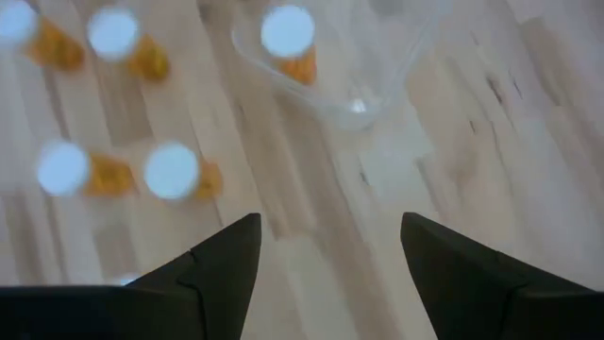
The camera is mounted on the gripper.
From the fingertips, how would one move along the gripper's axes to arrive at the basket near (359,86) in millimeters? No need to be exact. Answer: right by 46 millimetres, then up by 27 millimetres, then forward by 228 millimetres
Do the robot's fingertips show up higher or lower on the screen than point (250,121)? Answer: lower
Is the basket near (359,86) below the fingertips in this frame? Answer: no
